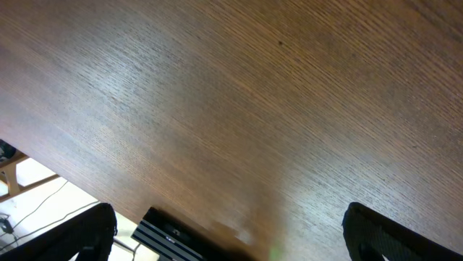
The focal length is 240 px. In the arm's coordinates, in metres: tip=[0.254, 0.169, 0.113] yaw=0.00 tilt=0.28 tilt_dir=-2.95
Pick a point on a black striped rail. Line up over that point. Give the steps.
Black striped rail: at (181, 235)
Spot straight below the gripper: (271, 103)
Gap right in the picture ≈ -0.102 m
Gap up in the picture ≈ -0.200 m
Picture right, in the arm's axes = (cos(yaw), sin(yaw)) = (cos(0.00), sin(0.00)) = (1.000, 0.000)
Picture up, in the arm's axes = (-sin(yaw), cos(yaw)) = (0.000, 1.000)
Move = gap right × picture right + gap up × picture up = -0.102 × (1.000, 0.000) + (-0.200) × (0.000, 1.000) = (-0.102, -0.200) m
Goal = tip + move = (0.254, 0.169) + (-0.102, -0.200) = (0.152, -0.031) m
Length of the move = √((-0.102)² + (-0.200)²) = 0.225 m
Lined up before the move (within 0.02 m)? 0.225 ≥ 0.02, so no
